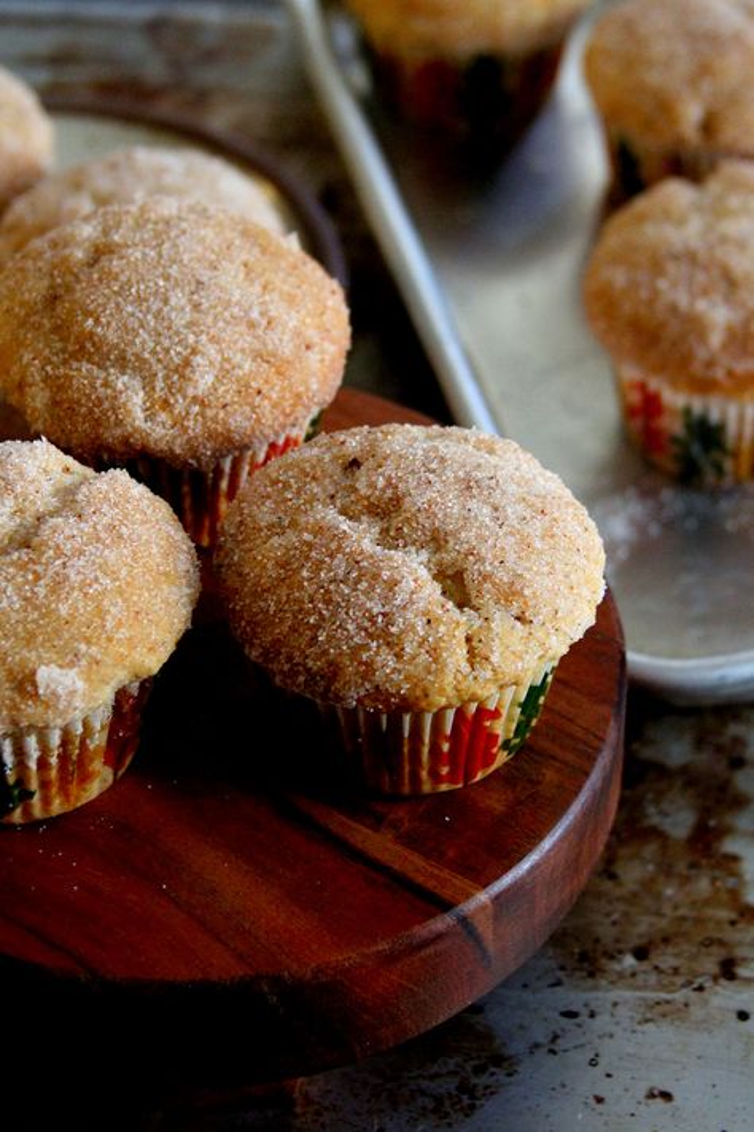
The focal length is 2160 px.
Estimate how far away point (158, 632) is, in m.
0.426
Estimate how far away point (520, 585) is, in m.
0.426
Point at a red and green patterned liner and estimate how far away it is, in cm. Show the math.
Position in the image: (439, 739)
Edges: (349, 760), (538, 715)
Size in the image = sqrt((538 - 349)^2 + (760 - 715)^2) = 194 px
True size: about 3.9 cm
Distance = focal length * true size / size in the image = 2160 * 3.9 / 194 = 43.4 cm
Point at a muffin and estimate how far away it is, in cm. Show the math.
Position in the image: (411, 594)
Edges: (248, 483), (548, 687)
Size in the image = sqrt((548 - 248)^2 + (687 - 483)^2) = 363 px
True size: about 7.2 cm
Distance = focal length * true size / size in the image = 2160 * 7.2 / 363 = 42.8 cm
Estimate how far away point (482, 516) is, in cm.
43.4
